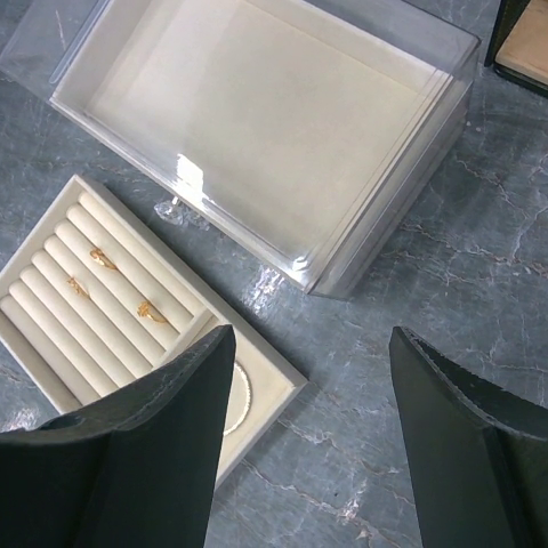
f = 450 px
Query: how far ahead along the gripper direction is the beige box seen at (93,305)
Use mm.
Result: 117
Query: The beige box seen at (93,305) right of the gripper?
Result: No
